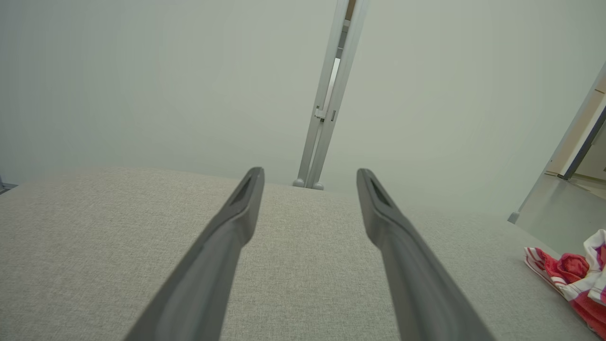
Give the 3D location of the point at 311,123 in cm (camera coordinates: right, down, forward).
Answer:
(2.9, -12.6, 75.0)

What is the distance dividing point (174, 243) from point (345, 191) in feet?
2.143

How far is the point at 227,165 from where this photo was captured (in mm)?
776

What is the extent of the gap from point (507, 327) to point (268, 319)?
0.978 ft

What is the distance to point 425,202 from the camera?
0.910m

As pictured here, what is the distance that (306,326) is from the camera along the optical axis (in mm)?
227

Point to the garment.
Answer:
(573,274)

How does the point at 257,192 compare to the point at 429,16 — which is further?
the point at 429,16

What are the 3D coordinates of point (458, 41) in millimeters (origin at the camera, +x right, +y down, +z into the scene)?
(478, -369, 687)

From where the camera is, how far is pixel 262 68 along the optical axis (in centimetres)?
67.2

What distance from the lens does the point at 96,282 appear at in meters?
0.219

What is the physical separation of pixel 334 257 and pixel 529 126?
983mm

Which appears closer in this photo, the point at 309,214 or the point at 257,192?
the point at 257,192

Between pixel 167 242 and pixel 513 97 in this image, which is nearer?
pixel 167 242

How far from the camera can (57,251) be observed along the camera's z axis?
240mm

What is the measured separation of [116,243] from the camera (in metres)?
0.265

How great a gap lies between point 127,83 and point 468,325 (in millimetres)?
847

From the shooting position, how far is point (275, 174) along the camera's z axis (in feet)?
2.650
